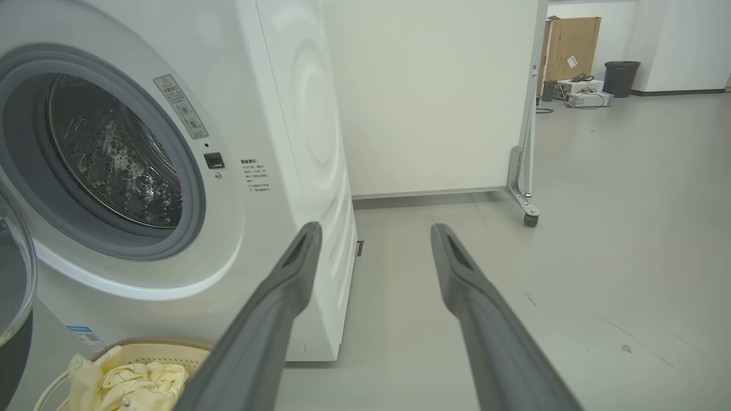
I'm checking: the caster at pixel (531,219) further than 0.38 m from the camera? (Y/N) Y
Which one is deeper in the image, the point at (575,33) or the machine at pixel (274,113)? The point at (575,33) is more distant.
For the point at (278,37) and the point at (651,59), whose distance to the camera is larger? Farther: the point at (651,59)
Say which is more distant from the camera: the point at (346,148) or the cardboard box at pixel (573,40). The more distant is the cardboard box at pixel (573,40).
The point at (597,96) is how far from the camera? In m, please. The camera is 2.02 m from the point at (597,96).
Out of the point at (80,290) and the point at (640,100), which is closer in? It's the point at (80,290).
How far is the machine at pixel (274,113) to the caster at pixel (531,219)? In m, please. I'd say 0.81 m.
